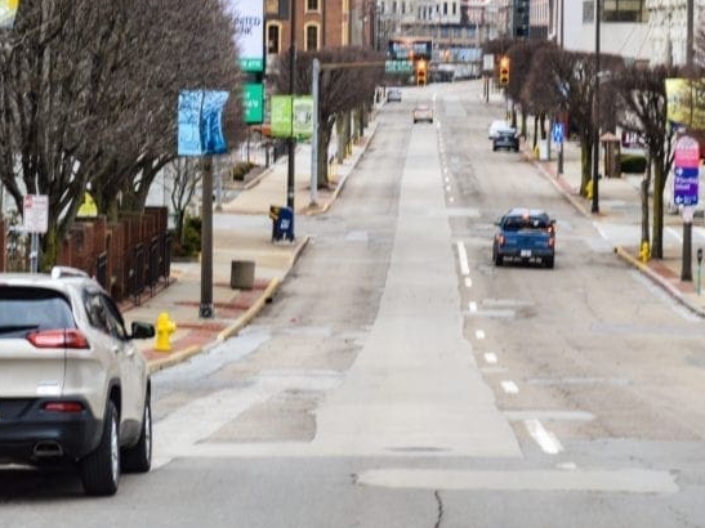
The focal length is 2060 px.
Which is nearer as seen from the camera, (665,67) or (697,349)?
(697,349)

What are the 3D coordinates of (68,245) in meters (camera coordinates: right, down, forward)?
(-6.03, -0.40, 43.95)

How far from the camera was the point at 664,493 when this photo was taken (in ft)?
53.4

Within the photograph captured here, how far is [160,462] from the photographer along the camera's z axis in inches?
752

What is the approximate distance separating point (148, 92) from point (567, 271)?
2347cm

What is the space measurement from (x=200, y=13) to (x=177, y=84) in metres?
2.65

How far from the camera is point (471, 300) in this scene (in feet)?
179

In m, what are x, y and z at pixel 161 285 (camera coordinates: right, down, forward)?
(-5.30, 0.59, 57.37)

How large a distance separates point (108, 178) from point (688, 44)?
615 inches

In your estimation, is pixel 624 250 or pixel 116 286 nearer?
pixel 116 286

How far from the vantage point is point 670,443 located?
21.6 meters

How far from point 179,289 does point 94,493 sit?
135 feet

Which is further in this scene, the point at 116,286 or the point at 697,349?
the point at 116,286

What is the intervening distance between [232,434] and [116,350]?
5.93 metres

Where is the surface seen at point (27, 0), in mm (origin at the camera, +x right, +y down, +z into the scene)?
(-6234, -5061, 39694)

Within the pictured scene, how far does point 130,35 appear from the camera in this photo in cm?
4227

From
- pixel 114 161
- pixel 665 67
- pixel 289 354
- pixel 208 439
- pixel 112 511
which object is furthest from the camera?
pixel 665 67

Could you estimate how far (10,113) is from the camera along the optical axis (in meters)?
39.3

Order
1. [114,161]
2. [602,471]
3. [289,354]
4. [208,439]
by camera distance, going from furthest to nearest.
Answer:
1. [114,161]
2. [289,354]
3. [208,439]
4. [602,471]

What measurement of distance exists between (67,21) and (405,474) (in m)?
23.9

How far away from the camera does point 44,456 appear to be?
1547cm

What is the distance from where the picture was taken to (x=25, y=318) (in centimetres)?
1550

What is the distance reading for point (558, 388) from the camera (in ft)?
102
